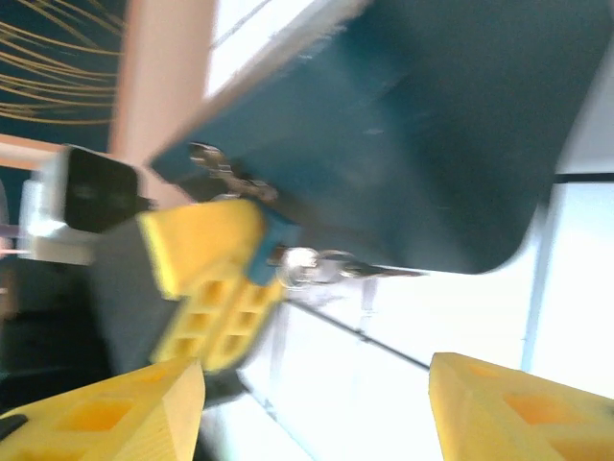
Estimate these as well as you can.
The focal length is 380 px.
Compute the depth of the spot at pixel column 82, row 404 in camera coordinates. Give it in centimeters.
7.0cm.
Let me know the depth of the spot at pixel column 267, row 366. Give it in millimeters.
341mm.
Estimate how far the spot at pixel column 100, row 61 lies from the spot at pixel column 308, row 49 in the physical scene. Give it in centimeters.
61.2cm.
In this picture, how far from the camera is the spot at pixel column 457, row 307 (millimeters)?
188mm.
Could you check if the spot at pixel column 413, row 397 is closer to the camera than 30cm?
Yes.
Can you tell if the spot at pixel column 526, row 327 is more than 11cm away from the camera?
Yes.
